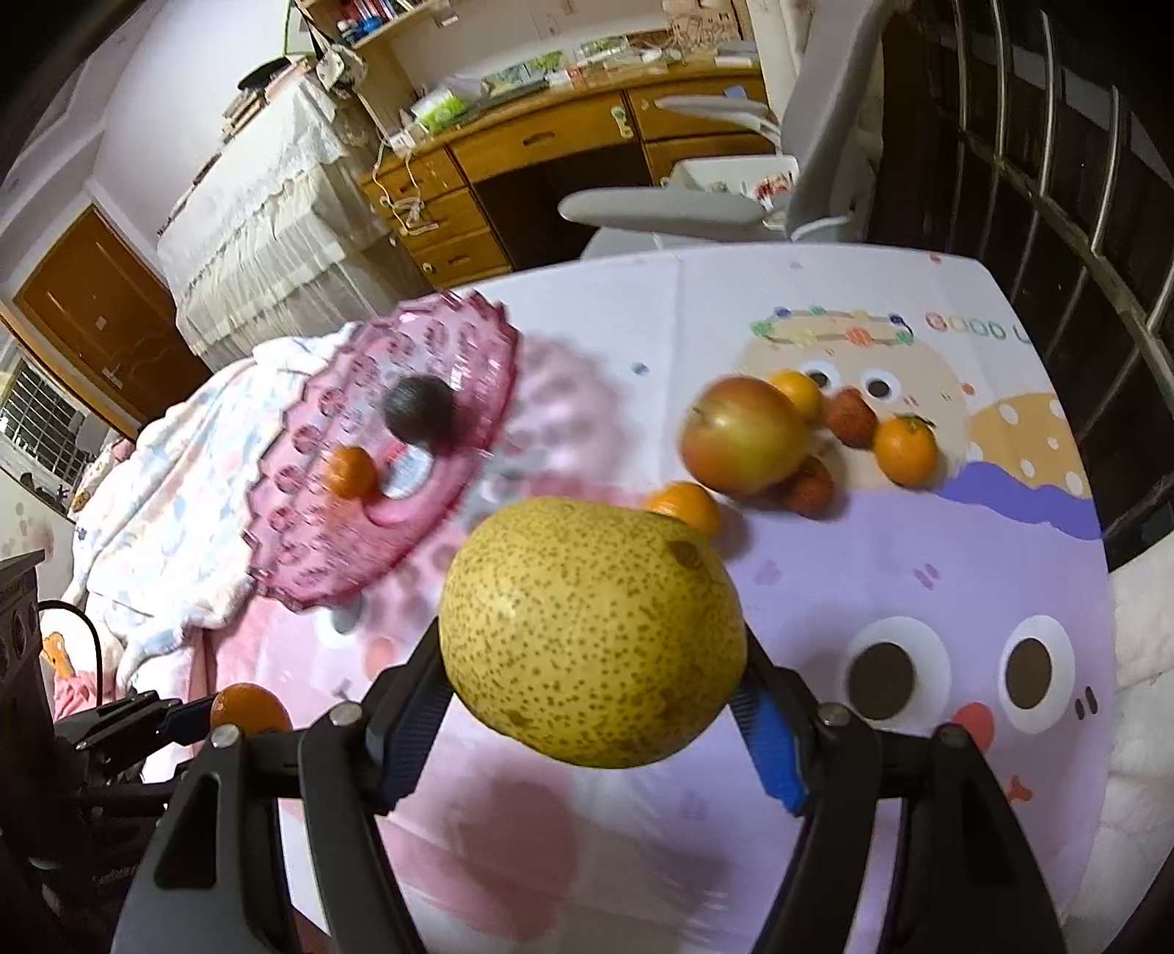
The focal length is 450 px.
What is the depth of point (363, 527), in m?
0.332
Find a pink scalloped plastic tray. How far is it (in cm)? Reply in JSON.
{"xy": [320, 548], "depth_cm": 30.5}
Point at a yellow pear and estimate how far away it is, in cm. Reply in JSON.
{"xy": [593, 630], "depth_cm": 7.2}
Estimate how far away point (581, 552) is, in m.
0.079
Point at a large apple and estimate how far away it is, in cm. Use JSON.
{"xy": [743, 439], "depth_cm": 19.9}
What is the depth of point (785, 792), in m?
0.063
